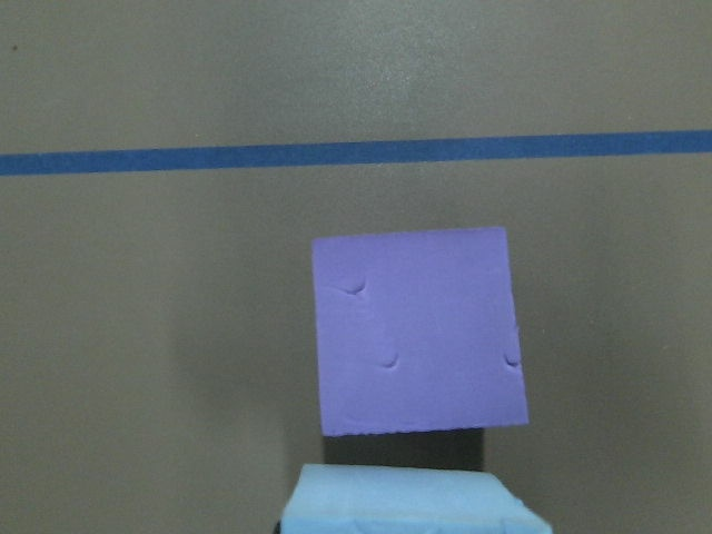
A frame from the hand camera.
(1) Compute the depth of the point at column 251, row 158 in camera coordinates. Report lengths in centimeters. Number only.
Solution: 23
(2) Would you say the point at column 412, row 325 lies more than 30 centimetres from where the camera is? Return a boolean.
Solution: false
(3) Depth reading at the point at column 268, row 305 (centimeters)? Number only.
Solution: 22
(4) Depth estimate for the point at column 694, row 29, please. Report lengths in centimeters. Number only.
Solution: 23
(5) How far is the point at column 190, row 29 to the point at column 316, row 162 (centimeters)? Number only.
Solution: 9
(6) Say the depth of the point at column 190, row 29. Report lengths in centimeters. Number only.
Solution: 24
